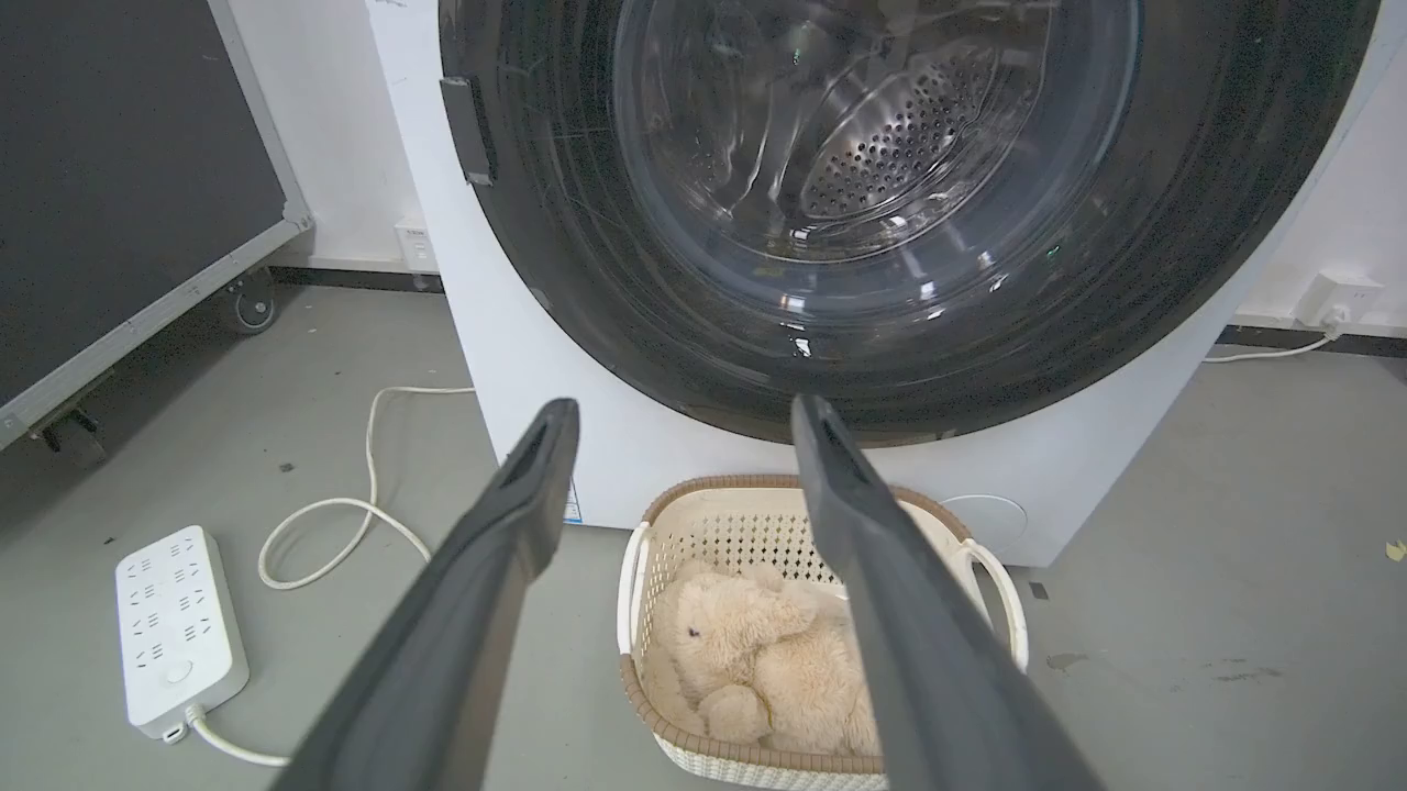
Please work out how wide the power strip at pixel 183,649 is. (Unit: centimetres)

about 11.3 centimetres

